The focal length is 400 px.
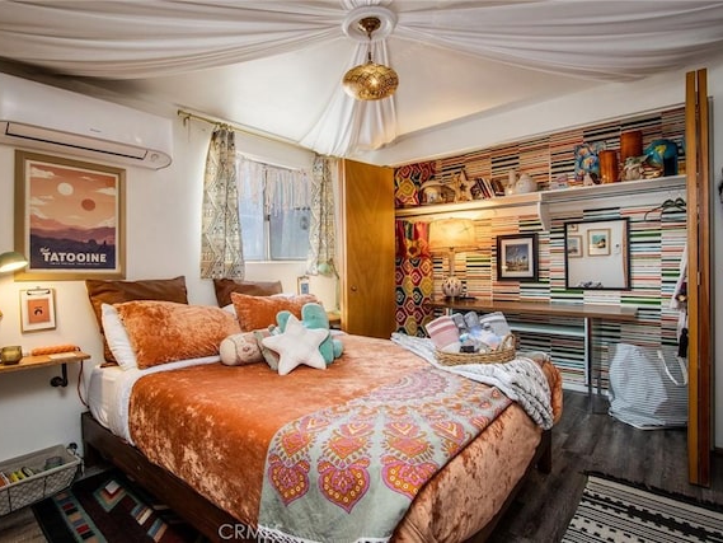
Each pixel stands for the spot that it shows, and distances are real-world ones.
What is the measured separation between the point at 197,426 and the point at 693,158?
2.70m

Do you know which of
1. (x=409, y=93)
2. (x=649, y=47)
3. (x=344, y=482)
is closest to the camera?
(x=344, y=482)

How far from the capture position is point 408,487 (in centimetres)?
103

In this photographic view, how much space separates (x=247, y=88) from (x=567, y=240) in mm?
2948

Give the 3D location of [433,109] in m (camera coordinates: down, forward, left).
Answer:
(-1.34, 3.30, -0.60)

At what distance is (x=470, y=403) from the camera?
1523mm

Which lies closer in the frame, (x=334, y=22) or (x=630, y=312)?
(x=334, y=22)

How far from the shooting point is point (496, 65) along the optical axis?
102 inches

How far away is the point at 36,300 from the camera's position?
2209 millimetres

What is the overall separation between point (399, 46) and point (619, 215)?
7.76 feet

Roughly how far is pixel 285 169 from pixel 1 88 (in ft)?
6.85

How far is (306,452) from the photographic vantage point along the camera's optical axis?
120 centimetres

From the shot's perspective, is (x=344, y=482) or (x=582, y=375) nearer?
(x=344, y=482)

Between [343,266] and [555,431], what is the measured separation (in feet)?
6.84

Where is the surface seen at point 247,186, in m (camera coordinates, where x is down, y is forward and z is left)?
(-0.73, 3.38, 0.99)

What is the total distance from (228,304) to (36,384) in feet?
3.99

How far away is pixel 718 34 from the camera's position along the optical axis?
6.67ft

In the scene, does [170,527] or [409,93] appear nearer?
[170,527]

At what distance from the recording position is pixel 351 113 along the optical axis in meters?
3.08

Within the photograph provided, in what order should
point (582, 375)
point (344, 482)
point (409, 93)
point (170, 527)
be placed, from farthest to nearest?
point (582, 375) > point (409, 93) > point (170, 527) > point (344, 482)

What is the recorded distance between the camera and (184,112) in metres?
2.94

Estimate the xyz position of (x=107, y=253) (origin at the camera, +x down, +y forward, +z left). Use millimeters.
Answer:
(-116, 2516, 1647)

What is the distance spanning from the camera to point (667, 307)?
3174 millimetres
